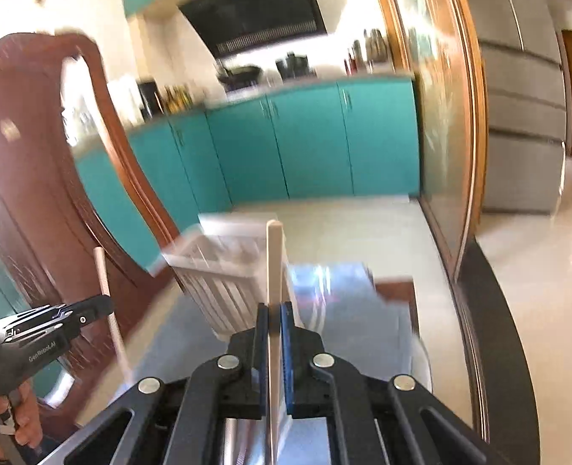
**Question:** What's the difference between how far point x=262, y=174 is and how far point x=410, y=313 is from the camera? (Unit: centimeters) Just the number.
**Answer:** 133.7

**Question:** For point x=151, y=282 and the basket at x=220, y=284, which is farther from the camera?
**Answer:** point x=151, y=282

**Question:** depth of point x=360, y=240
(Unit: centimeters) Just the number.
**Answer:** 129.1

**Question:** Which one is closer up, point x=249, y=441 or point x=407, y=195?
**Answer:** point x=249, y=441

